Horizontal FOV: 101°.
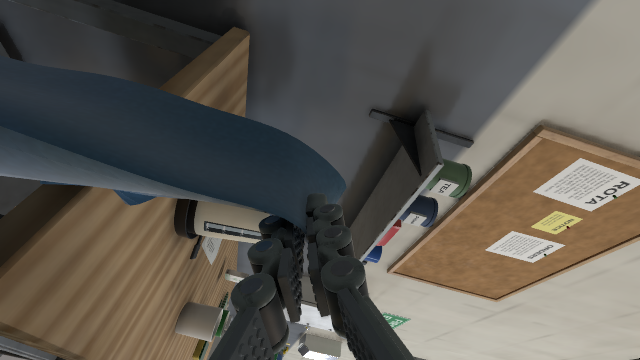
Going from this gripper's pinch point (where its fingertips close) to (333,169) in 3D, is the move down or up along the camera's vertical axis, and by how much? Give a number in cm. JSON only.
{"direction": "up", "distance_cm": 3.3}

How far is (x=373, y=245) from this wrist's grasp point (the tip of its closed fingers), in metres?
0.673

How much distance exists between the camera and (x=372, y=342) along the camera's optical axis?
0.205 ft

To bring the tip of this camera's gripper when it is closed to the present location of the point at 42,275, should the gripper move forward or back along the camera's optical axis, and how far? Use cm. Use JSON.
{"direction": "forward", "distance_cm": 8.9}

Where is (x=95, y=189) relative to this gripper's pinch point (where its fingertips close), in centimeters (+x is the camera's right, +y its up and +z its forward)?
(-22.1, 1.6, 12.2)

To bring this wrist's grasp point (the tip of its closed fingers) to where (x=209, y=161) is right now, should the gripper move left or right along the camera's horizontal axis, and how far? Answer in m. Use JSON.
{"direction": "left", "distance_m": 0.052}

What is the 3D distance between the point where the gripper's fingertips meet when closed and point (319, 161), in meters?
0.058

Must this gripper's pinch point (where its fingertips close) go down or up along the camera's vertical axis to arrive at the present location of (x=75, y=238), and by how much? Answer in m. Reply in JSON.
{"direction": "down", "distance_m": 0.032}

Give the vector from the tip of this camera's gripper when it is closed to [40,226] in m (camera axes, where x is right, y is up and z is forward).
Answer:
(-0.232, -0.014, 0.080)

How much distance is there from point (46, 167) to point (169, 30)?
56.6cm

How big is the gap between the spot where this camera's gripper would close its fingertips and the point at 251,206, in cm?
4.2

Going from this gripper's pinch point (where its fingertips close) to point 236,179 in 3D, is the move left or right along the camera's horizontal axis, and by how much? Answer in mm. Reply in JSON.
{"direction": "left", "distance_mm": 34}

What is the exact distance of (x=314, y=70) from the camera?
65.6 cm

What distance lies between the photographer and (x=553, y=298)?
127.9cm

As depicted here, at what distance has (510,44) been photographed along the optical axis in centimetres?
55.5

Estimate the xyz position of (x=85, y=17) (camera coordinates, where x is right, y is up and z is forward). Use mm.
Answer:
(-494, 342, 557)

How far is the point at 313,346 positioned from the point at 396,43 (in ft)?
8.062

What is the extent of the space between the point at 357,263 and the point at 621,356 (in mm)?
2693

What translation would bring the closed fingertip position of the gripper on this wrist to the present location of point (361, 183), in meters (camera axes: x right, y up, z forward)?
(0.152, 0.014, 0.767)

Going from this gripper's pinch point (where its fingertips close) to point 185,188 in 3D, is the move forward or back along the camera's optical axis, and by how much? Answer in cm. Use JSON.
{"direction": "back", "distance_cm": 3.6}
